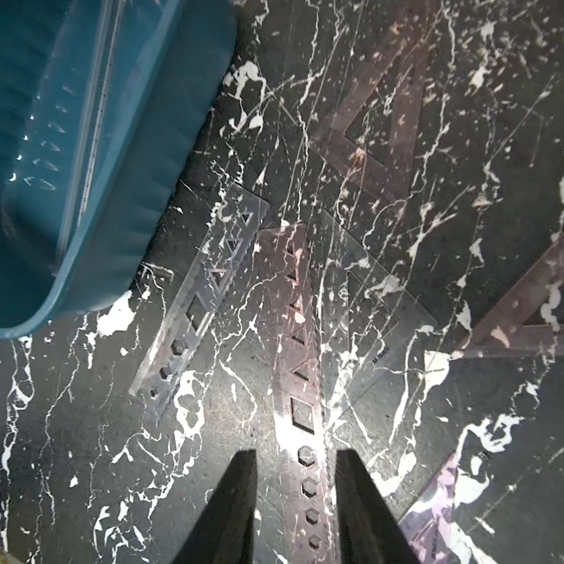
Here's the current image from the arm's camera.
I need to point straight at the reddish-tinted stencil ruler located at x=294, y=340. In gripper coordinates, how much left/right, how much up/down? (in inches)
left: 0.3 in; down: 1.2 in
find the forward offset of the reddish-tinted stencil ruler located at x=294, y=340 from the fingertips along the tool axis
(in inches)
4.0 in
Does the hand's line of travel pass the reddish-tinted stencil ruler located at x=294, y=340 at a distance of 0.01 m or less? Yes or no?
no
